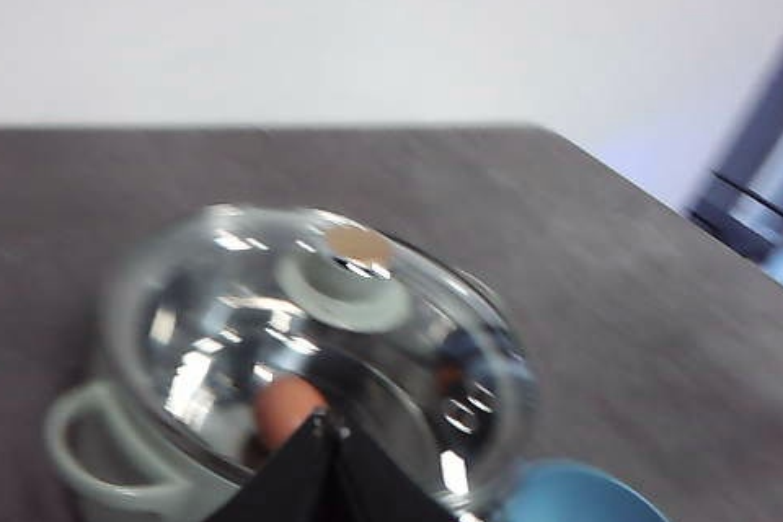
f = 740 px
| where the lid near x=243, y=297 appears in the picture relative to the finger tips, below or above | above |
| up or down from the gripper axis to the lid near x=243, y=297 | down |
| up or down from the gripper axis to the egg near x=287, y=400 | down |
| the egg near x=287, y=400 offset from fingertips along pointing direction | 28.1 cm |
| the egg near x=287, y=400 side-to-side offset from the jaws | 2.6 cm left |
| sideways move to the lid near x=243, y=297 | 5.4 cm left |
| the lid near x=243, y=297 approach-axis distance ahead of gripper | 31.3 cm |
